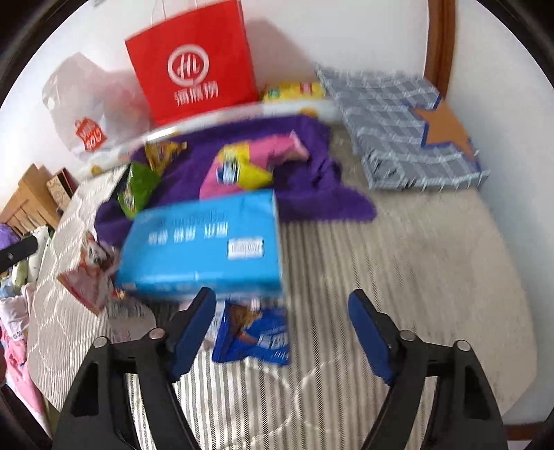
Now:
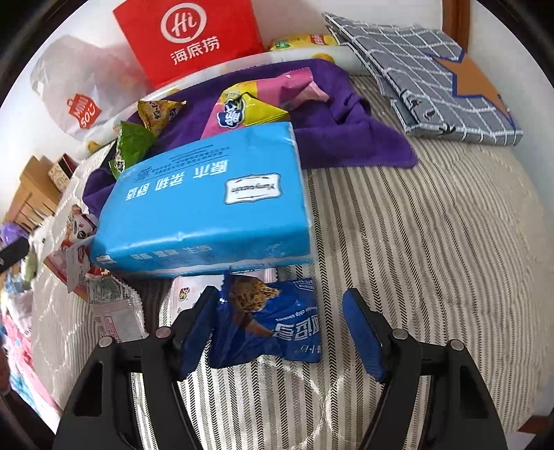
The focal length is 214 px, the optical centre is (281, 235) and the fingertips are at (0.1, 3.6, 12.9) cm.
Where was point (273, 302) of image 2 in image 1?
[257, 321]
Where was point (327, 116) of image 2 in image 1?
[305, 177]
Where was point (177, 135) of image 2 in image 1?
[179, 179]
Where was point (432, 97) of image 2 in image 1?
[398, 153]
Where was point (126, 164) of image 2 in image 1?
[136, 201]
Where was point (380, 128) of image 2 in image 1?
[344, 193]
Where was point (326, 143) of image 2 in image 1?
[300, 207]
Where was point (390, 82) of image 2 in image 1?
[361, 144]
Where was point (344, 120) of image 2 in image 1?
[317, 183]
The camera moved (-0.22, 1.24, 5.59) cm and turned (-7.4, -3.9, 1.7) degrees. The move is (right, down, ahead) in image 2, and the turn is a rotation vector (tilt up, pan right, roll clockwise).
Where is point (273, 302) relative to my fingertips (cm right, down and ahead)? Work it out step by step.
Same point in image 1: (257, 321)
Lens distortion: too large to triangulate
Estimated depth ≈ 10.6 cm
Right of the camera ≈ -0.4 cm
Down from the camera ≈ 3.5 cm
From the fingertips = (right, down, depth) - fingertips = (-0.4, 3.5, 10.6) - (0.1, 3.6, 12.9) = (-0.5, -0.1, -2.3) cm
If I closed now, would that point be between the fingertips? yes
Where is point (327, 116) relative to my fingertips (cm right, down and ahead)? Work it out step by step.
Same point in image 1: (305, 177)
Lens distortion: too large to triangulate
Estimated depth ≈ 19.1 cm
Right of the camera ≈ 4.7 cm
Down from the camera ≈ -12.2 cm
From the fingertips = (right, down, depth) - fingertips = (4.7, -12.2, 19.1) - (0.1, 3.6, 12.9) = (4.6, -15.8, 6.2) cm
If I closed now, would that point be between the fingertips? no
